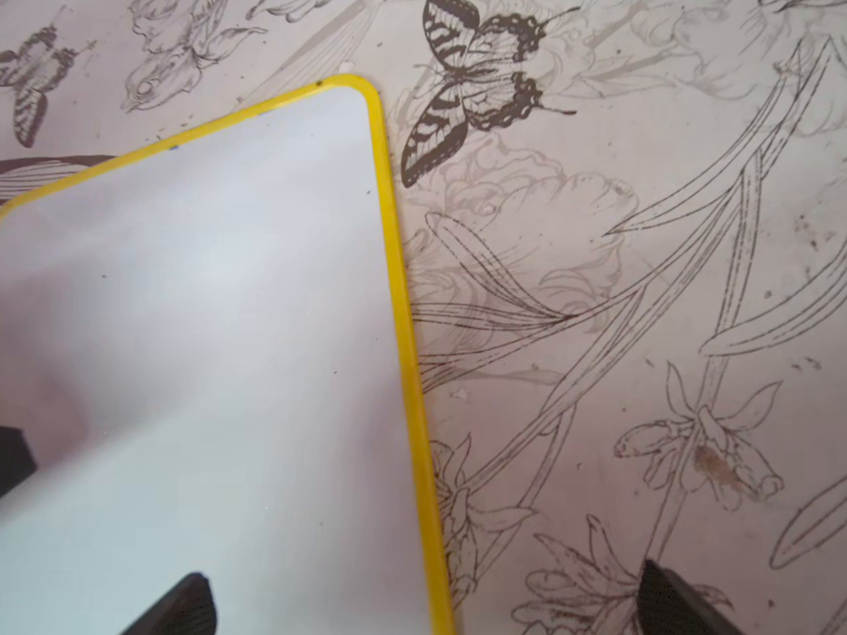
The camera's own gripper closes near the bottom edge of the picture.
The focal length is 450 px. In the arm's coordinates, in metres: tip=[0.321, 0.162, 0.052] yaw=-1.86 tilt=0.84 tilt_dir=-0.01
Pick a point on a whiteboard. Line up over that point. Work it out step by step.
Whiteboard: at (183, 328)
Spot straight below the gripper: (470, 576)
Offset right in the image ≈ -0.115 m
Offset up in the image ≈ 0.082 m
Image right, in the arm's axes = (cos(yaw), sin(yaw)) = (cos(-1.86), sin(-1.86)) = (-0.285, -0.958)
Image up, in the arm's axes = (-sin(yaw), cos(yaw)) = (0.958, -0.285)
Move = offset right × image right + offset up × image up = -0.115 × (-0.285, -0.958) + 0.082 × (0.958, -0.285) = (0.111, 0.087) m
New position = tip + move = (0.321, 0.162) + (0.111, 0.087) = (0.432, 0.249) m
Length of the move = √(0.111² + 0.087²) = 0.141 m
Lined up to begin with (within 0.02 m)? 0.141 ≥ 0.02, so no
